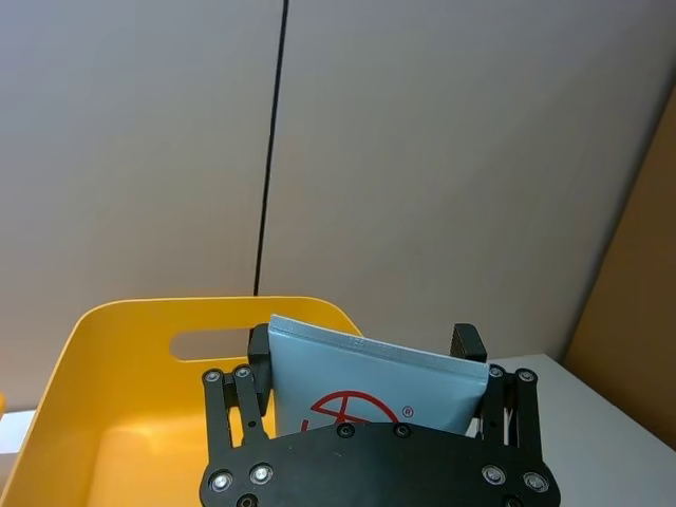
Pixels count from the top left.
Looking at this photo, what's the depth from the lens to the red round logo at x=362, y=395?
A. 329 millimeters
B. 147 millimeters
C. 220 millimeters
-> B.
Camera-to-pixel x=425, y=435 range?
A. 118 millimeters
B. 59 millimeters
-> A.
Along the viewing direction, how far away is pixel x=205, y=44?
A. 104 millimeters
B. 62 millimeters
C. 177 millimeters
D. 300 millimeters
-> D.
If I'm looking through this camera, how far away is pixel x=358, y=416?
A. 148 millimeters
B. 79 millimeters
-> A.
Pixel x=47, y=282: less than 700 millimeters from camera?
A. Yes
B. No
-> A.
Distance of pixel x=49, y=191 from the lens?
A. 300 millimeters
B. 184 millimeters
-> A.
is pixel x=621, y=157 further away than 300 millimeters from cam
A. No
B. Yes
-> B.
